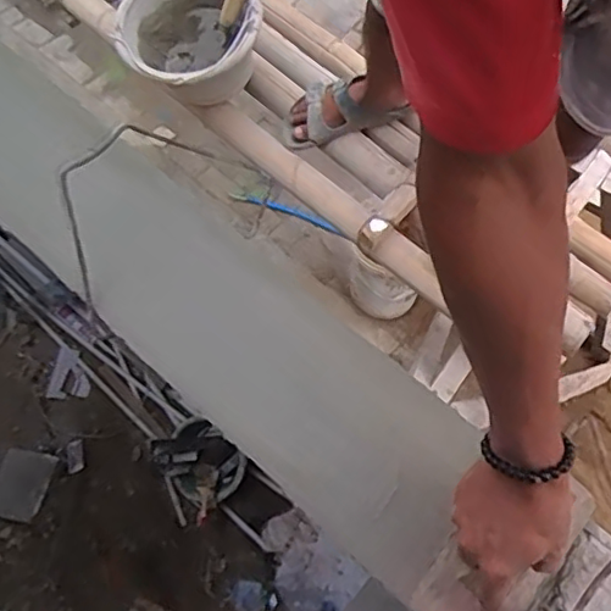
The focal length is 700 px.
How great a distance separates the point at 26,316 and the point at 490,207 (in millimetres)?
2220

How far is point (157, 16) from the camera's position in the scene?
1.192 m

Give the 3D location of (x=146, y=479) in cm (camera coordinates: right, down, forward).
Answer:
(-46.9, 51.6, 228.8)

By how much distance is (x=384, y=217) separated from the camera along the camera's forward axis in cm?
111.8

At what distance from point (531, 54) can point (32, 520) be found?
222.7 cm

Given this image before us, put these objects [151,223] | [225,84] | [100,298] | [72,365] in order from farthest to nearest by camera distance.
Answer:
[72,365] → [225,84] → [151,223] → [100,298]

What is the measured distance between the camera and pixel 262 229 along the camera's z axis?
2.641m

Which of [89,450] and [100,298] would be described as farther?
[89,450]

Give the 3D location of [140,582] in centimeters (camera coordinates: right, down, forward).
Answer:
(-47.0, 80.1, 225.7)

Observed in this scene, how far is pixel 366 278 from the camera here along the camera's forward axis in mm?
2375

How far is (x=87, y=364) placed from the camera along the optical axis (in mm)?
2337

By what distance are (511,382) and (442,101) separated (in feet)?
0.637

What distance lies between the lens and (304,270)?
105.09 inches

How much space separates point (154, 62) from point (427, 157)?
3.128 ft

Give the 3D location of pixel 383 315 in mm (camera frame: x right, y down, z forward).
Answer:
(287, 25, 2509)

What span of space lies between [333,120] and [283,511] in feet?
4.412

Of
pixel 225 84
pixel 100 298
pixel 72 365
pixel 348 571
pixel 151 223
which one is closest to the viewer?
pixel 100 298

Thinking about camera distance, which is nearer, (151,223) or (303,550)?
(151,223)

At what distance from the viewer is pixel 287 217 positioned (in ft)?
8.847

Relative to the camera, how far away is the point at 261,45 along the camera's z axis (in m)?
1.235

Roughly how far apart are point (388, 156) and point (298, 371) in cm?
50.0

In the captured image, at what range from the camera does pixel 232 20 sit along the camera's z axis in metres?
1.150
